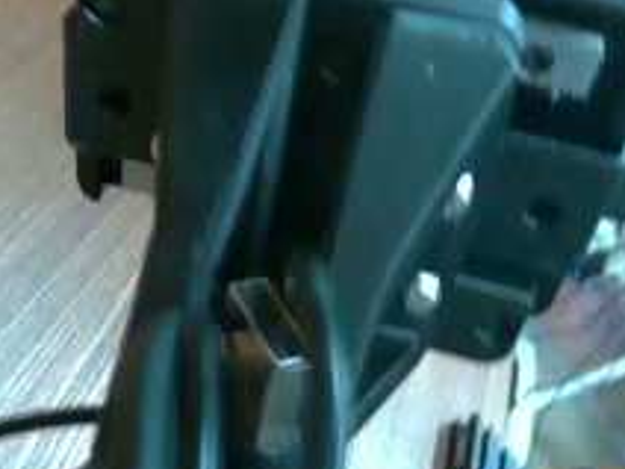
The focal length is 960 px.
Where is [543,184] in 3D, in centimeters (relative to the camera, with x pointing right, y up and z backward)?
(4.1, 0.8, -17.3)

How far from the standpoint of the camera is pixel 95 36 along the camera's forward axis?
16.2 centimetres

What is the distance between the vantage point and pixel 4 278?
0.357 meters

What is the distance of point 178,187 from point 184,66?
0.066 ft

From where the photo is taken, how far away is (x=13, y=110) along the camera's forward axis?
401 mm

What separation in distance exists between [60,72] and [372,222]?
0.342 metres

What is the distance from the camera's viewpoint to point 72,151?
417 millimetres

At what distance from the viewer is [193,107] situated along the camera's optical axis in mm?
133

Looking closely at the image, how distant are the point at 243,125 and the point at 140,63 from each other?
4.1 cm

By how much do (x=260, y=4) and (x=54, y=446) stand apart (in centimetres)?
24.2

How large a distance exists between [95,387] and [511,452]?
12.00 inches

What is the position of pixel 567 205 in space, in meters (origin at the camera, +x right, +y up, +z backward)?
(0.045, 0.005, -0.174)

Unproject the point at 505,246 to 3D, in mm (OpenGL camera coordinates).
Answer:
(35, -3, -178)

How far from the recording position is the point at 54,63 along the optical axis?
434 millimetres

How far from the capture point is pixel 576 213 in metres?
0.175

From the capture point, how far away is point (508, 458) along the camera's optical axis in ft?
1.885

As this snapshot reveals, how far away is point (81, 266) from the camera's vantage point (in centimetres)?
39.2
